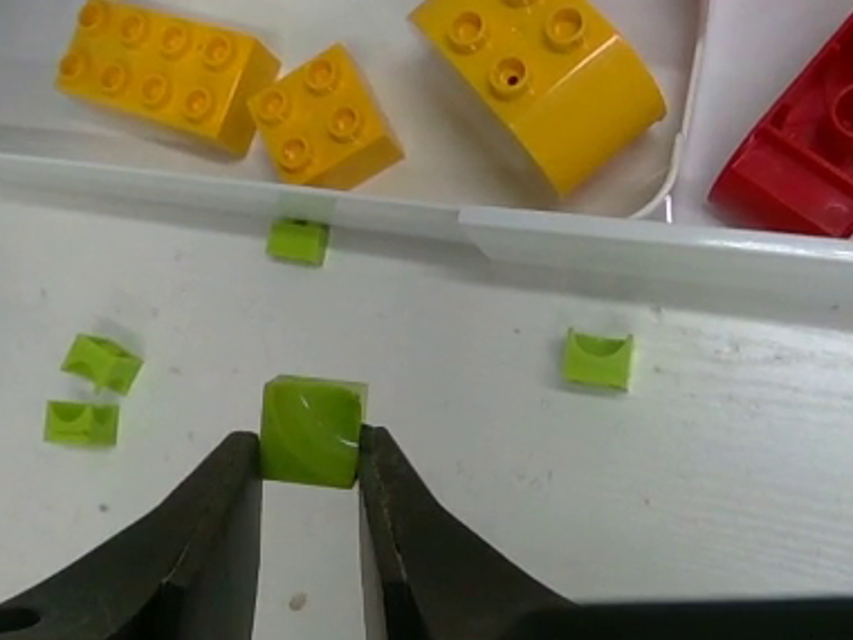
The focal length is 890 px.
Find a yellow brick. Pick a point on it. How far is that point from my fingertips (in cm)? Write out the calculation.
Where the fingertips would meet: pixel (309, 449), depth ≈ 14.9 cm
Yellow brick: pixel (519, 34), depth ≈ 20.4 cm
Ahead = object depth − fingertip depth = 20.4 − 14.9 = 5.5 cm
Right of the fingertips ≈ 4.6 cm
Down from the fingertips ≈ -8.8 cm
Straight-line distance = √(ahead² + right² + down²) = √(5.5² + 4.6² + (-8.8)²) = 11.4 cm
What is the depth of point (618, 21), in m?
0.236
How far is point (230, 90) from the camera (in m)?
0.252
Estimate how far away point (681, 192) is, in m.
0.227
